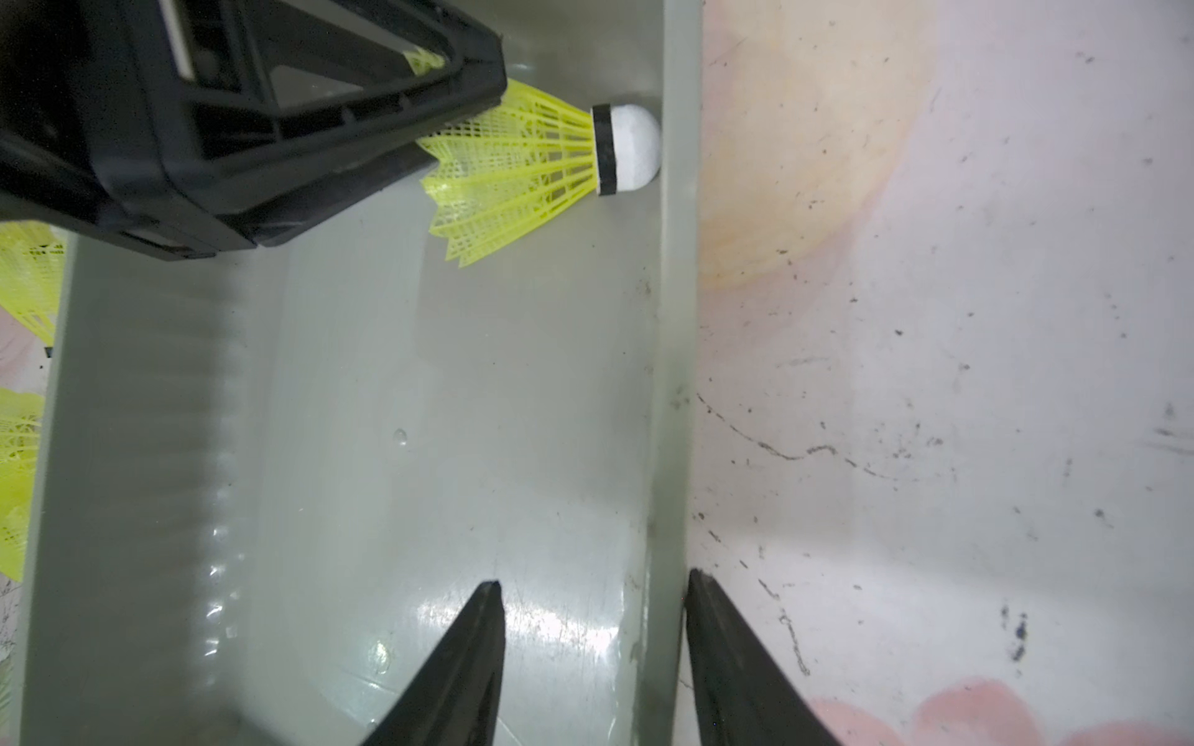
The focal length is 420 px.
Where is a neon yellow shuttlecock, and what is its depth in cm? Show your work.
Position in the image: (532, 153)
Edges: (432, 198), (636, 106)
Size in the image = sqrt((636 - 432)**2 + (198 - 106)**2) = 224 px
Physical size ~ 7.3 cm
Distance = focal length * physical size / size in the image = 420 * 7.3 / 224 = 13.7 cm
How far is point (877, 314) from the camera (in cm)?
13.3
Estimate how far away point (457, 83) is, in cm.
11.2
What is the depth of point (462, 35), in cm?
11.3
